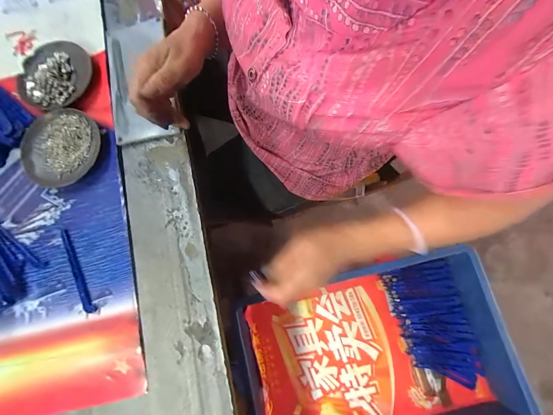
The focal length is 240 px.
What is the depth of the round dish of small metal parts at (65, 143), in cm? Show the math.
Endpoints: (19, 147), (100, 147)
Actual span ~ 11.9 cm
Span in the image = 100 - 19 = 81 px
Depth = focal length * actual span / span in the image = 240 * 11.9 / 81 = 35.3 cm
